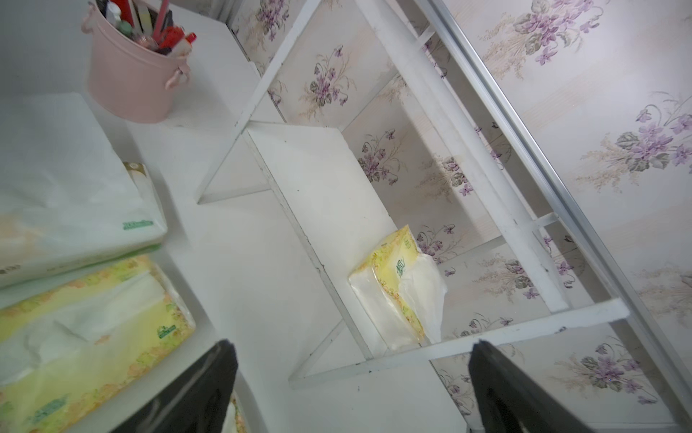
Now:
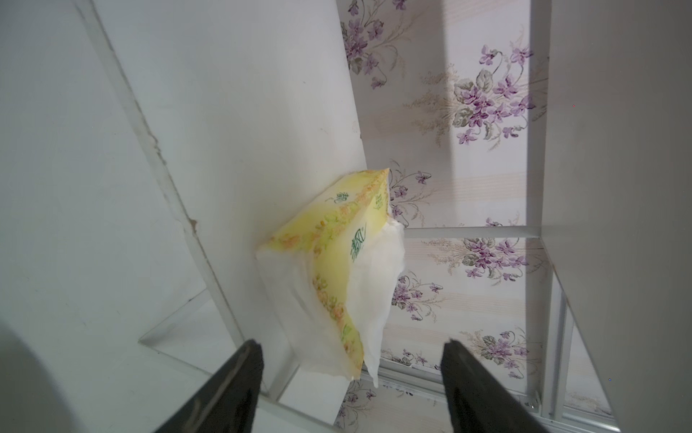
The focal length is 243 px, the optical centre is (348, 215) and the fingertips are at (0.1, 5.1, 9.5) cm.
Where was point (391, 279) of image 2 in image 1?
[432, 289]
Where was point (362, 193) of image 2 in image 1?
[394, 239]
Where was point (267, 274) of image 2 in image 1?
[356, 287]
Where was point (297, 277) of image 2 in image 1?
[370, 282]
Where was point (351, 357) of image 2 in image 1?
[412, 326]
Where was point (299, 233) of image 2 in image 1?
[366, 263]
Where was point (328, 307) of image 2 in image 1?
[390, 293]
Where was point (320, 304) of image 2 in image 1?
[385, 292]
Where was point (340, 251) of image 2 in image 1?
[388, 267]
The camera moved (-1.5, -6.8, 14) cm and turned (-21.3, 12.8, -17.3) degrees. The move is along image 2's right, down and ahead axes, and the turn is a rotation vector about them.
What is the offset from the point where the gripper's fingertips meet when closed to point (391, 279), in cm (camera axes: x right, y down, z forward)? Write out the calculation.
Same point in image 1: (432, 289)
Lens distortion: small
Corrected for the turn = (432, 289) rotated by (21.3, -12.8, 17.3) degrees = (362, 208)
Parallax in y = 208 - 279 = -71 px
Pixels from centre = 208 - 215 = -7 px
Depth = (focal length * move down - pixels from centre * move ahead) / parallax = (243 * (-6.8) - (-7) * 14) / (-71) = (-1652.4 - (-98)) / (-71) = -1554.4 / (-71) = 21.9 cm
Right of the camera: about 3.9 cm
Down from the camera: about 5.4 cm
Offset = (right, down, depth) - fingertips = (3.9, 5.4, 21.9) - (0.1, 5.1, 9.5) = (3.8, 0.3, 12.4) cm
If I closed now, would that point be between the fingertips? no
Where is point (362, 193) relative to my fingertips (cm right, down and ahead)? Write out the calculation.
Same point in image 1: (394, 239)
Lens distortion: small, but non-square pixels can throw off triangulation
Estimated depth: about 17.8 cm
Right of the camera = (x - centre x) * depth / focal length = (362 - 348) * 17.8 / 243 = 1.0 cm
Down from the camera = (y - centre y) * depth / focal length = (193 - 215) * 17.8 / 243 = -1.6 cm
Offset = (right, down, depth) - fingertips = (1.0, -1.6, 17.8) - (0.1, 5.1, 9.5) = (0.9, -6.7, 8.3) cm
If I closed now, would that point be between the fingertips? no
